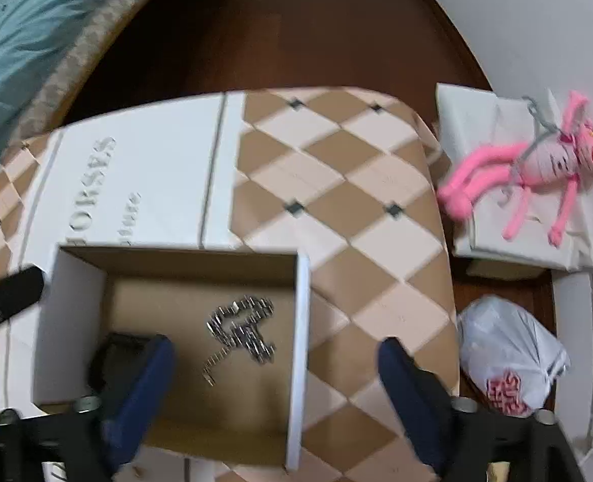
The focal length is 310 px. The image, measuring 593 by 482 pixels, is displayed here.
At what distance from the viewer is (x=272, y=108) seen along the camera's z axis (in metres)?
0.29

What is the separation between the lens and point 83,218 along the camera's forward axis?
0.26 m

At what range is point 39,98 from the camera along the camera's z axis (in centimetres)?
35.8

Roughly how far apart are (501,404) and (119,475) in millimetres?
586

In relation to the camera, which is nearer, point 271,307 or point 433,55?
point 271,307

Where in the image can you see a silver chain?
(244,326)

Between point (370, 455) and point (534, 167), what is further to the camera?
point (534, 167)

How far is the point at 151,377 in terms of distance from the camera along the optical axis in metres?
0.08

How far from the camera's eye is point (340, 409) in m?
0.20

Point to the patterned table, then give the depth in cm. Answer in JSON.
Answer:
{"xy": [353, 197], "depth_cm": 25.6}

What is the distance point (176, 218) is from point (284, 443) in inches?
7.73

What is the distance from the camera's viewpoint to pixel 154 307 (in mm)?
223

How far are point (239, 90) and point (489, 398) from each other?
41.38 inches

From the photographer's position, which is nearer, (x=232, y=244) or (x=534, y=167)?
(x=232, y=244)

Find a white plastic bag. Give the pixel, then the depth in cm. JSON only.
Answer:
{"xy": [510, 359], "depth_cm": 46.2}

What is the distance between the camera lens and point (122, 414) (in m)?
0.06

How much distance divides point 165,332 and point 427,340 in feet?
0.66

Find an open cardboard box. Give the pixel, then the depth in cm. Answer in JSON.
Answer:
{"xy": [302, 318], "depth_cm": 15.3}

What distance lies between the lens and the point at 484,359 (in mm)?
496

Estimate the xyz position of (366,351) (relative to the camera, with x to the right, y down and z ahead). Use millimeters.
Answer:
(52, 79, 212)

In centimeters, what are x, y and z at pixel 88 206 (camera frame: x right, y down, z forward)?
(-20.7, -3.8, 26.1)

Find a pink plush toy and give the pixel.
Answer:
(540, 167)
